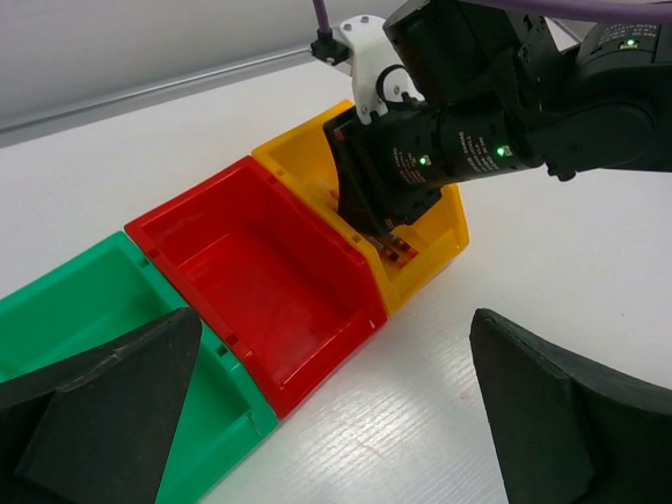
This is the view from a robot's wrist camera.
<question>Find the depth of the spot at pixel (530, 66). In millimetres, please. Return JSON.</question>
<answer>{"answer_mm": 225}</answer>
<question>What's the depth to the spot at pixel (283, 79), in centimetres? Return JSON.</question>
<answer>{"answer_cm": 56.6}</answer>
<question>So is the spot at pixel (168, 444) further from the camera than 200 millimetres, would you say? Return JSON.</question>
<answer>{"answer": false}</answer>
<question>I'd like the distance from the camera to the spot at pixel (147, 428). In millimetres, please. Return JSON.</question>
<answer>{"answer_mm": 114}</answer>
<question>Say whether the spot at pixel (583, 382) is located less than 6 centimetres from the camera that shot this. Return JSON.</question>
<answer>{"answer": false}</answer>
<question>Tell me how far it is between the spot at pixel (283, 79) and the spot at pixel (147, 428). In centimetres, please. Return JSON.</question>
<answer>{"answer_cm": 52.1}</answer>
